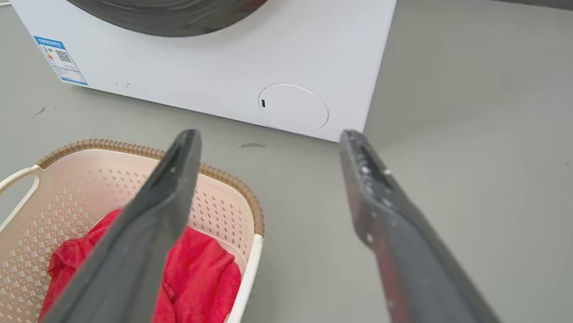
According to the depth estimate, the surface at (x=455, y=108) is 68.8 centimeters from the camera.
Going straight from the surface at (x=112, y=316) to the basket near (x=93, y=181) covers 48.3 centimeters.
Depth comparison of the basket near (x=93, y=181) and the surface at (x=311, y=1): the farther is the basket near (x=93, y=181).
